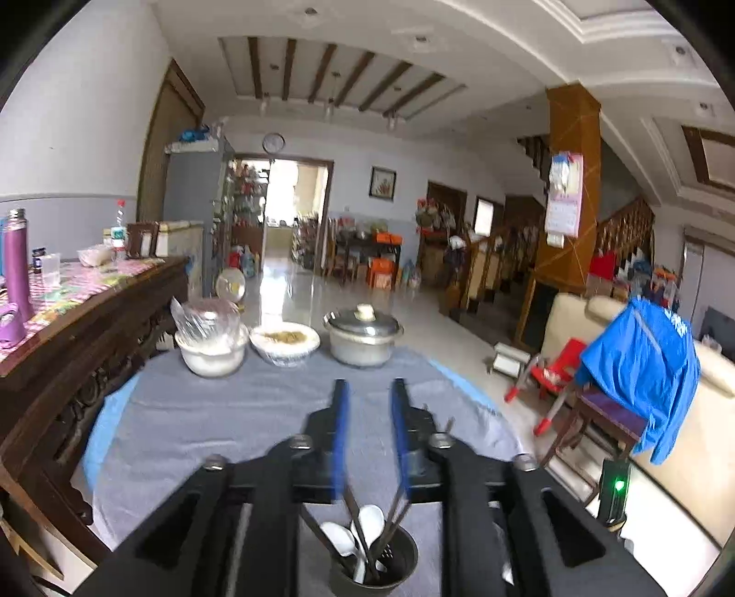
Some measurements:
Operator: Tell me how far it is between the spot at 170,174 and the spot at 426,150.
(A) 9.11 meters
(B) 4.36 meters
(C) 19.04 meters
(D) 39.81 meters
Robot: B
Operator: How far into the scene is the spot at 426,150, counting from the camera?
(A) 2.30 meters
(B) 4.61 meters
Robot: B
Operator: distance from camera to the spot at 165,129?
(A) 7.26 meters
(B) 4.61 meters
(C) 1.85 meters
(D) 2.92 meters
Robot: C
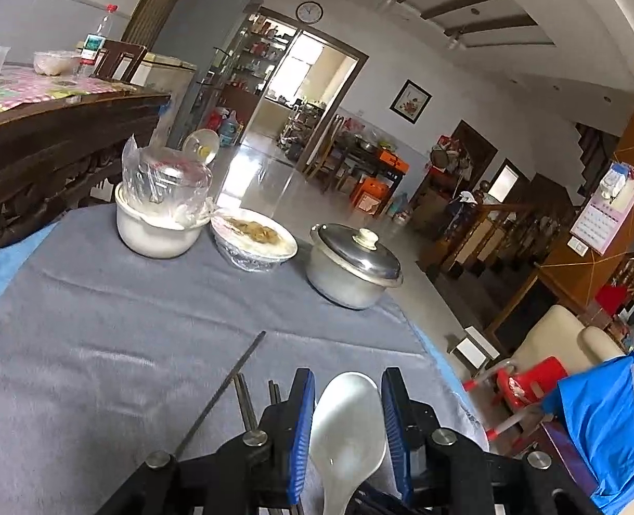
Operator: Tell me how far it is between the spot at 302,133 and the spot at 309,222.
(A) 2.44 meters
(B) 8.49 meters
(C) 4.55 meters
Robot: A
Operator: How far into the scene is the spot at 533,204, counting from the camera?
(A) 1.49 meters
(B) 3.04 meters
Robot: B
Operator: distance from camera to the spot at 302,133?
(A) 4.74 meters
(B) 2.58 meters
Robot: A
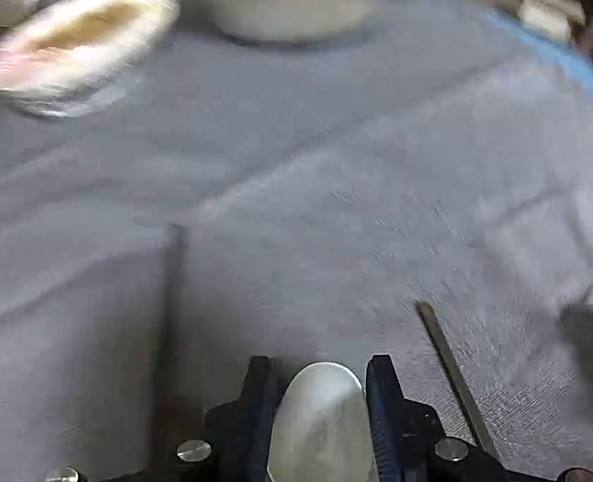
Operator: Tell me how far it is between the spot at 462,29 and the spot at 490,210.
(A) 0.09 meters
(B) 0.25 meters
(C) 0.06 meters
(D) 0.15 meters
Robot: B
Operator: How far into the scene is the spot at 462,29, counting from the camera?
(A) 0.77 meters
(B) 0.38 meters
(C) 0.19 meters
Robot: B
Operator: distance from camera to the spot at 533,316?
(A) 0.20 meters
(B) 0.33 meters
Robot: A
